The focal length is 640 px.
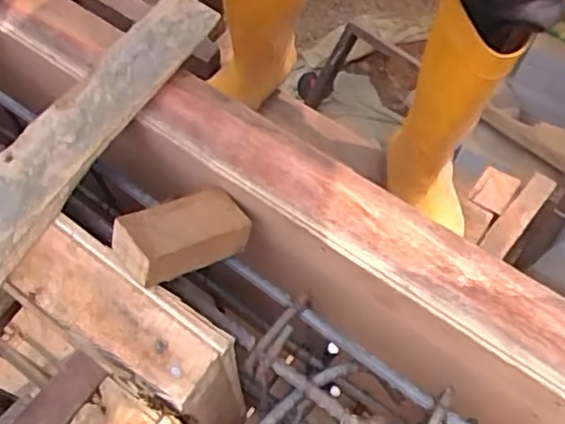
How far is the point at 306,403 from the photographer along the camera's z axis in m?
0.487

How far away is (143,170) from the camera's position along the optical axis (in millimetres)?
567

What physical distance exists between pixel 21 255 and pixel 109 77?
168mm

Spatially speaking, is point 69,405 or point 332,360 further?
point 332,360

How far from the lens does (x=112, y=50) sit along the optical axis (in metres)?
0.552

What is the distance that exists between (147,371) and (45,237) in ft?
0.447

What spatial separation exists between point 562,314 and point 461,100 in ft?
1.040

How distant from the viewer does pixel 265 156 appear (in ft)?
1.725

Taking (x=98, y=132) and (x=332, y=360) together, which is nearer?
(x=98, y=132)

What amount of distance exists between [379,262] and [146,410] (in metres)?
0.201

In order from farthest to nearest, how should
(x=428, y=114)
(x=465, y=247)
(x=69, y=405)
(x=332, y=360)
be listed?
(x=428, y=114), (x=332, y=360), (x=465, y=247), (x=69, y=405)

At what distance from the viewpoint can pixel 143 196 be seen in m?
0.553

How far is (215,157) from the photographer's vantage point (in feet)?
1.725

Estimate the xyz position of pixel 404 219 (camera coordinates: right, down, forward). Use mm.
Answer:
(94, 6, 509)

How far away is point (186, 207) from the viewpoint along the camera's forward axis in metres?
0.504

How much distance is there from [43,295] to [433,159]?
21.19 inches

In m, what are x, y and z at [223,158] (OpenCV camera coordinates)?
(-0.049, -0.044, 0.526)

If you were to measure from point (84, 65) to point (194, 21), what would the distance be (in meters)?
0.106

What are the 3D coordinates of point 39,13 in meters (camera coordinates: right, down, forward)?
(-0.229, -0.186, 0.581)

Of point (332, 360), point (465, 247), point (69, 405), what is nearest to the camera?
point (69, 405)

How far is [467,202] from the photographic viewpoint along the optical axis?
96.0 centimetres

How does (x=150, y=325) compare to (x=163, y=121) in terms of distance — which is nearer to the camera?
(x=150, y=325)

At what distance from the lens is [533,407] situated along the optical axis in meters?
0.504
